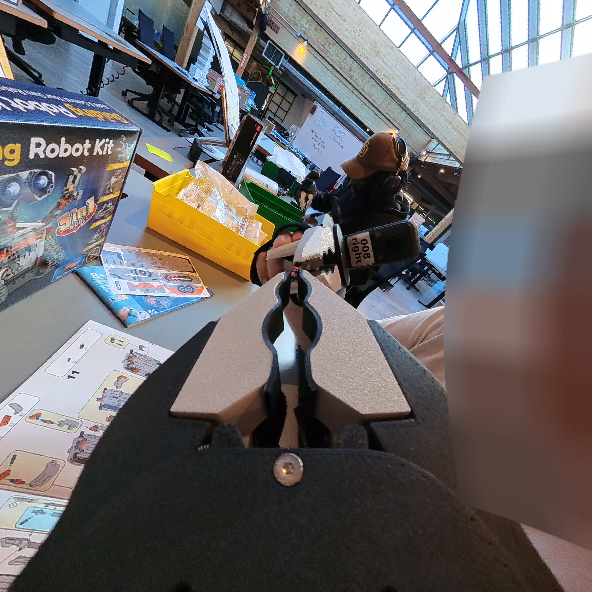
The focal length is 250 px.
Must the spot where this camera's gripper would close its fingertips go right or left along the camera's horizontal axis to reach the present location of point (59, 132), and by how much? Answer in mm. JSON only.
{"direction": "left", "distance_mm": 206}

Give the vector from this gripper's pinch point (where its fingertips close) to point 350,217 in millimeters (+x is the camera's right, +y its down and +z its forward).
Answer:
(236, -322, 917)

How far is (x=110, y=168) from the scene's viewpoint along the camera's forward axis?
1.003ft

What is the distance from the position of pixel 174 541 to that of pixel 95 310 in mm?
408

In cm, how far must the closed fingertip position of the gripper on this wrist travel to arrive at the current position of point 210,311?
37.3

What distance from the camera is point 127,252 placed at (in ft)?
1.515

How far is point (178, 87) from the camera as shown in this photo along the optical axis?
3759mm

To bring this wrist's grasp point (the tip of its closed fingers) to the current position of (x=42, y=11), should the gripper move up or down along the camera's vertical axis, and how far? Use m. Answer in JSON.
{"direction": "up", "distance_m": 1.696}

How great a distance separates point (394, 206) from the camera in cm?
100.9

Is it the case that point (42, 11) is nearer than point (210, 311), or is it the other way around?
point (210, 311)

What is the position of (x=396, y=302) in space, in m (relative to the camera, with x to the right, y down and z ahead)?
(1.685, 0.112, 4.184)

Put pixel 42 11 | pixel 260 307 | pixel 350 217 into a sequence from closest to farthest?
pixel 260 307 → pixel 350 217 → pixel 42 11

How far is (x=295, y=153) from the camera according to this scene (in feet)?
11.827

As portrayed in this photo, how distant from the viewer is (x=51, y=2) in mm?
1559

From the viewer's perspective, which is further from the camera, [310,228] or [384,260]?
[384,260]

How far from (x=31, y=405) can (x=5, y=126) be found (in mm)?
241

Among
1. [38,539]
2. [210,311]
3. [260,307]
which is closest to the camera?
[260,307]

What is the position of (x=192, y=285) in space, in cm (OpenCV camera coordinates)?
(-21.0, -2.2, 50.5)

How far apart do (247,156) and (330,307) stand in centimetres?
118.6

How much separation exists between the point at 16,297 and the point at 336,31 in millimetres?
7067

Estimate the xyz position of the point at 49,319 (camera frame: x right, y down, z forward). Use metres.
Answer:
(-0.306, 0.030, 0.309)

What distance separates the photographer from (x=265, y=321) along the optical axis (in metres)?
0.096

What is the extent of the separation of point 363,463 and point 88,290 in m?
0.451

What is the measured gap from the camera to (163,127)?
362.9 cm

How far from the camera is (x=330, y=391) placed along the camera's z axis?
6.9 centimetres

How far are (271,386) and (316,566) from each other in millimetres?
38
